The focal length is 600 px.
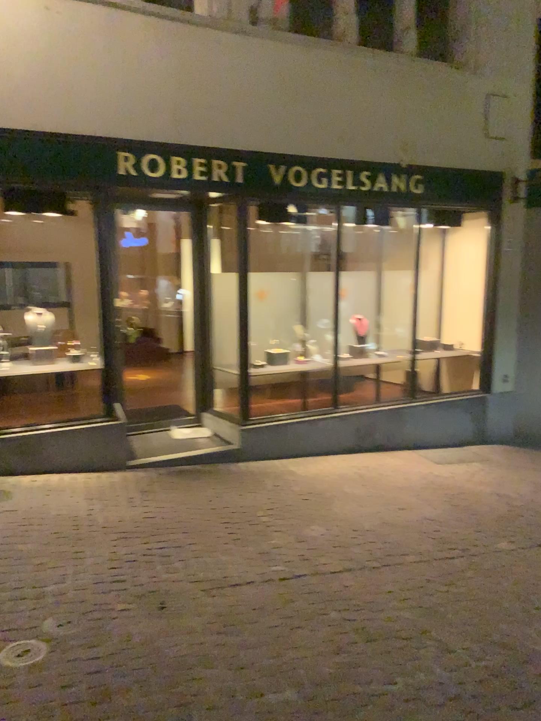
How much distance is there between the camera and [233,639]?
289 centimetres

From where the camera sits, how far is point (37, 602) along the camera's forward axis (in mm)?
3088

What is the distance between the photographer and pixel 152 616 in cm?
304

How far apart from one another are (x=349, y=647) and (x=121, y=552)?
1.59 meters

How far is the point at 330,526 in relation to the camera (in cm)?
445

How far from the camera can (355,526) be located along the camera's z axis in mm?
4480

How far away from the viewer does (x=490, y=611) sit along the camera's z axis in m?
3.36

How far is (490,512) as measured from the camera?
194 inches

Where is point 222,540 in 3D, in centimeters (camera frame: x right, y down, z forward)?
(-32, 128, 407)

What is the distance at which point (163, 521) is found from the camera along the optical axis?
4.30 meters

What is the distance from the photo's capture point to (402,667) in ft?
9.03

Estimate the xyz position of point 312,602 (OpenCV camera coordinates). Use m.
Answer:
(0.24, 1.38, 3.31)

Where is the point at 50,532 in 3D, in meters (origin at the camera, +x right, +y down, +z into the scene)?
(-1.44, 1.18, 3.93)

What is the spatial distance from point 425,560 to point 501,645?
0.97 meters

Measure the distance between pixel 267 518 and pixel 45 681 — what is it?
226 cm
